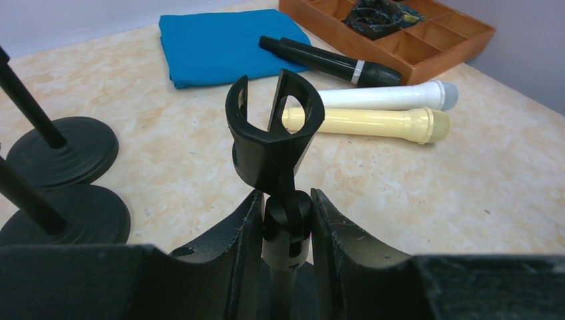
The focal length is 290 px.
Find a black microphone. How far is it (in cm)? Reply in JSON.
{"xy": [333, 61], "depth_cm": 45.1}
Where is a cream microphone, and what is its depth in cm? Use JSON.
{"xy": [374, 124], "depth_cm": 38.1}
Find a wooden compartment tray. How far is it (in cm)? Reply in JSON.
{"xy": [460, 47], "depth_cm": 49.8}
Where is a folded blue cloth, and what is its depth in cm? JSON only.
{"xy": [220, 43], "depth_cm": 48.4}
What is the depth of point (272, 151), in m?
0.11
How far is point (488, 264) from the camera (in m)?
0.03
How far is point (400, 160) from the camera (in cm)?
37.9
